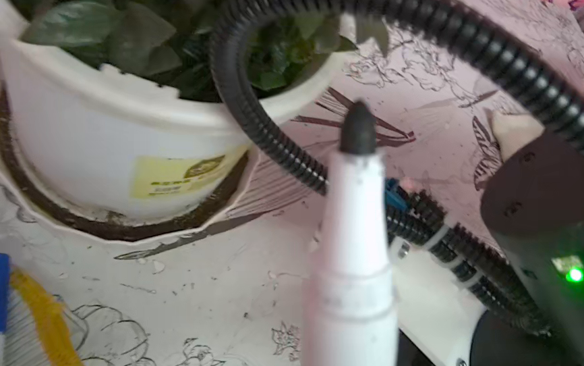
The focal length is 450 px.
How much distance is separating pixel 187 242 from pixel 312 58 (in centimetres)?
14.7

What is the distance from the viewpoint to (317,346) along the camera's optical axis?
65mm

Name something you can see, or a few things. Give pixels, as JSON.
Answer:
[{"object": "pen", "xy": [353, 279]}]

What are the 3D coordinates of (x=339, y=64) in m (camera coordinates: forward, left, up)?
(0.209, -0.023, 0.053)

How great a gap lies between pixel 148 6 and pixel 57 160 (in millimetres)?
114

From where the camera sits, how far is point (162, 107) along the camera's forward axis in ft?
0.53

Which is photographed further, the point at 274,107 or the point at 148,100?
the point at 274,107

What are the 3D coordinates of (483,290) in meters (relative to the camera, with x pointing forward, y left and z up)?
(0.192, -0.083, -0.043)

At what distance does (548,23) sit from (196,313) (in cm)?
67.2

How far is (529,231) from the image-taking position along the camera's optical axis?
0.14 m

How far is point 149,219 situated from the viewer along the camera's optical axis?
0.924 ft

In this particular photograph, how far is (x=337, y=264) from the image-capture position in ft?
0.21

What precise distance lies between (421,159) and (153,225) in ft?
0.80

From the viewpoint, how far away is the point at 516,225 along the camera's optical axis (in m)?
0.14

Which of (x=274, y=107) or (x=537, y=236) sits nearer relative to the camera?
(x=537, y=236)

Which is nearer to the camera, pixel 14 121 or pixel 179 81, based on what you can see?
pixel 179 81

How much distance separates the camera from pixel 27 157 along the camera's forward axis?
26.5 cm

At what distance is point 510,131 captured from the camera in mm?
482
